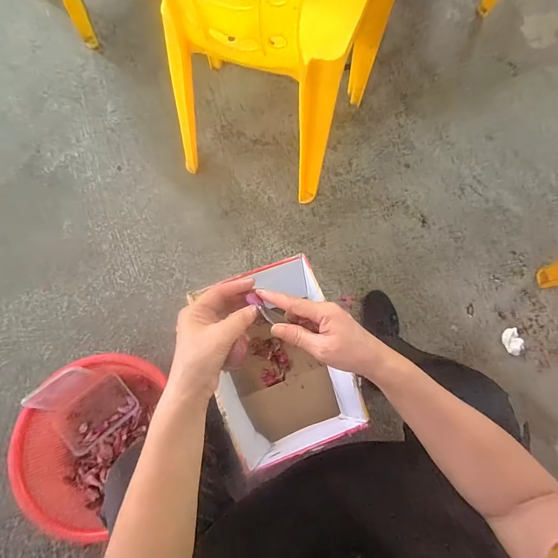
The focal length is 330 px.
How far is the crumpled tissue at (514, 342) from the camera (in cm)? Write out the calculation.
Edges: (505, 329), (520, 355)
True span: about 7.9 cm
Span in pixels = sqrt((520 - 505)^2 + (355 - 329)^2) = 30 px
Distance = focal length * true span / span in pixels = 330 * 7.9 / 30 = 86.9 cm
